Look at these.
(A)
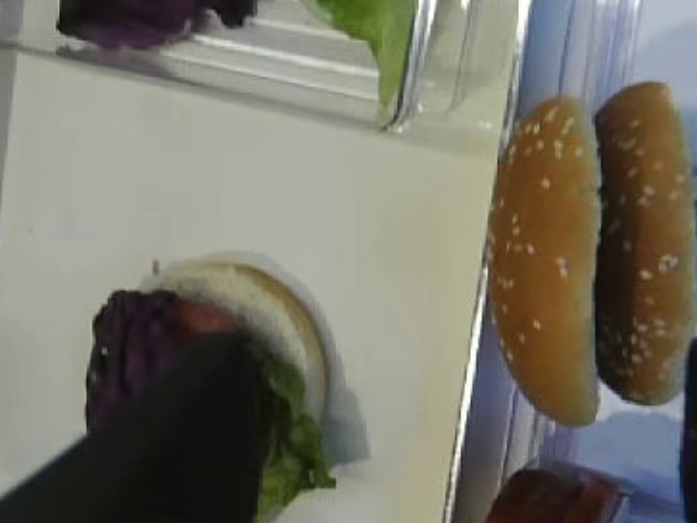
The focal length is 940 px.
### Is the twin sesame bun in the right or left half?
right

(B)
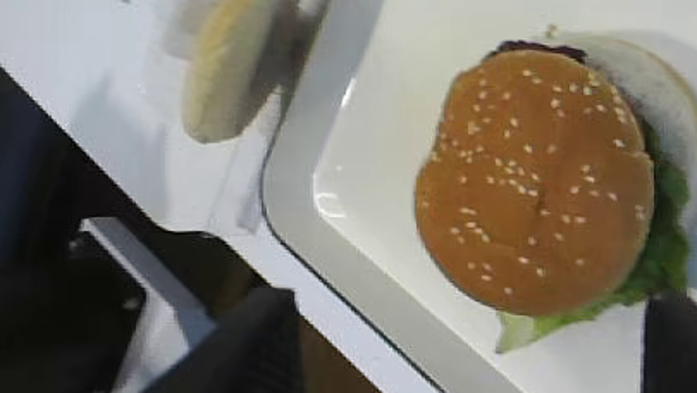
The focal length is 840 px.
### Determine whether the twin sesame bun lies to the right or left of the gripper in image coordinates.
right

